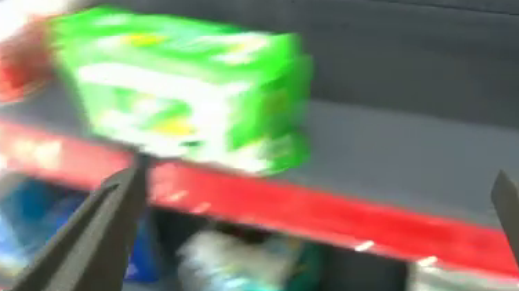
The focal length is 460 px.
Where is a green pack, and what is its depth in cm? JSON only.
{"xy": [192, 86], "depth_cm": 33.5}
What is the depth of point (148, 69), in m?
0.345
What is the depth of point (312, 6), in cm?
58.2
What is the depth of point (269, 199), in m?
0.393
